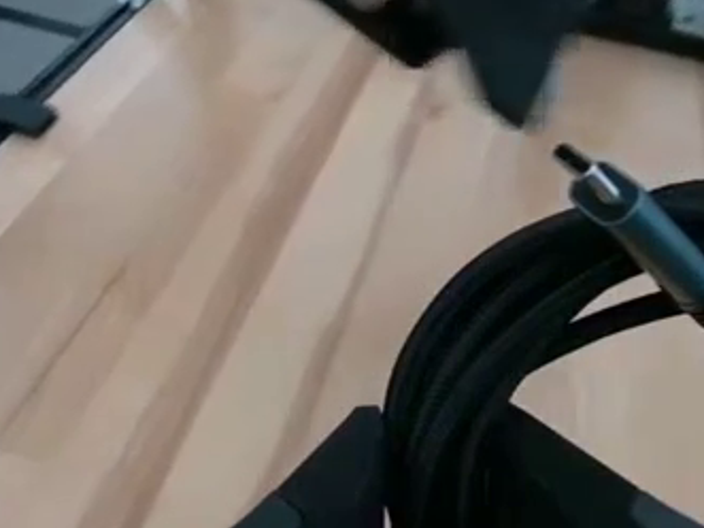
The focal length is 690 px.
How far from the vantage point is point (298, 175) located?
1.329ft

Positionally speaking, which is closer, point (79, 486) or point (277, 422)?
point (79, 486)

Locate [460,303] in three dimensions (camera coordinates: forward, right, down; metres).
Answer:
(0.093, 0.015, 0.005)

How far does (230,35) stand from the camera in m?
0.505

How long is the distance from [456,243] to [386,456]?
11.50 inches

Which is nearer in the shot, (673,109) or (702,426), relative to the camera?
(702,426)

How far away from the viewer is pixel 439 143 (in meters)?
0.437

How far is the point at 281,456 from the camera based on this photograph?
280 millimetres

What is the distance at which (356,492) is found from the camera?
0.073 m

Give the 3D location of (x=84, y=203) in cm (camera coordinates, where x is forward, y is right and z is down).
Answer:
(37.4, -14.4, -3.2)

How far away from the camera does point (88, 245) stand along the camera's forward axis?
0.353 meters

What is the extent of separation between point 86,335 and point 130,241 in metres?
0.062

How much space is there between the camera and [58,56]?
0.472m

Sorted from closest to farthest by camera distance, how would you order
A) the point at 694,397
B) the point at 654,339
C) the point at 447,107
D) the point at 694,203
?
1. the point at 694,203
2. the point at 694,397
3. the point at 654,339
4. the point at 447,107

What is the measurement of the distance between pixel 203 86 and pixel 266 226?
138 mm

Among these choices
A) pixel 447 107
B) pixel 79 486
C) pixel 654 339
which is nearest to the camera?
pixel 79 486

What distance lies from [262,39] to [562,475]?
473 mm

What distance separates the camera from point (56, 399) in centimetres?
29.0

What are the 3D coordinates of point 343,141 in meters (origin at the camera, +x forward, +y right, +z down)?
(0.429, -0.005, -0.074)

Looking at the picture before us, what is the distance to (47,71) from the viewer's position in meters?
0.457

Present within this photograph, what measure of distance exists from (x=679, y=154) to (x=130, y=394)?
1.208ft

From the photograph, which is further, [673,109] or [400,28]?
[673,109]
